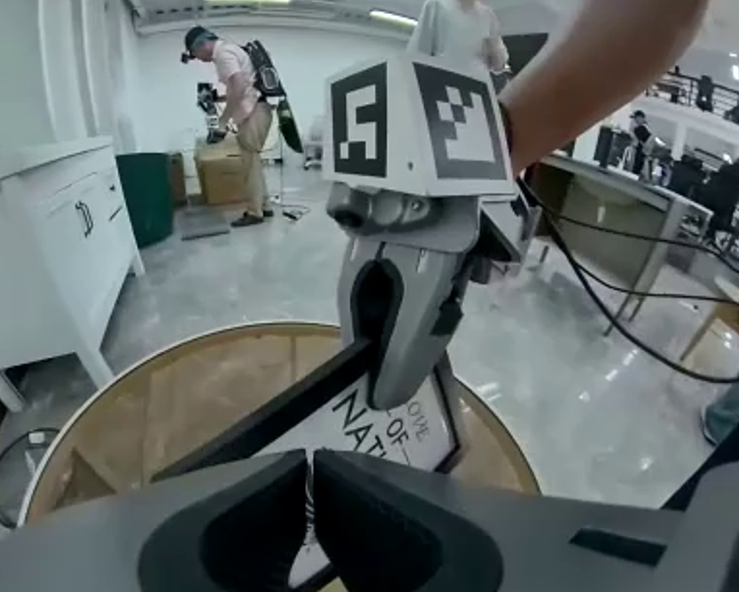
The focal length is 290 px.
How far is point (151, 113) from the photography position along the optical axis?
321.5 cm

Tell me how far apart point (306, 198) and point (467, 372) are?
2542 mm

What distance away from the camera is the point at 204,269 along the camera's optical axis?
153.0 centimetres

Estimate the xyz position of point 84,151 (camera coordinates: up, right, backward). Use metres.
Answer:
(0.573, -1.017, -0.706)

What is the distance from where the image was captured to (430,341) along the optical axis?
170 mm

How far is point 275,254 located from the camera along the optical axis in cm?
179.3

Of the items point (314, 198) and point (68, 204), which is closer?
point (68, 204)

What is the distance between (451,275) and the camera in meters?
0.16

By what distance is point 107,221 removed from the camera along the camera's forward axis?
0.93 meters

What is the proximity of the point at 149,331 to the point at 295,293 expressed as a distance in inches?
28.54

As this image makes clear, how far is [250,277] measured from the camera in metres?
1.52

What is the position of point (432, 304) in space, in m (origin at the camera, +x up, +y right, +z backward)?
(-0.005, 0.034, -0.160)

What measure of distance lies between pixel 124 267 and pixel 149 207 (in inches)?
28.25

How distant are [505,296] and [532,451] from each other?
973mm

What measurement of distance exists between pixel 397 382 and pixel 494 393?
1021mm

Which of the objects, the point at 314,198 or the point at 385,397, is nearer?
the point at 385,397

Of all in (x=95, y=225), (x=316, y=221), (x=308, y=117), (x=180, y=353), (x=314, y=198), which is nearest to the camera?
(x=180, y=353)

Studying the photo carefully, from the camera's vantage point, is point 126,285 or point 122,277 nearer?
point 122,277

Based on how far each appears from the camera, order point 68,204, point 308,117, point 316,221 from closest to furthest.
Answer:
point 68,204 → point 316,221 → point 308,117

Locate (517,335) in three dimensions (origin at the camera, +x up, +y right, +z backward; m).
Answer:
(-0.180, 0.710, -1.365)

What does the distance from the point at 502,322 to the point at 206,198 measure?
2786 millimetres

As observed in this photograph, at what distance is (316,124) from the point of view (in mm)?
4451

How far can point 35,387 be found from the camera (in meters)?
0.63
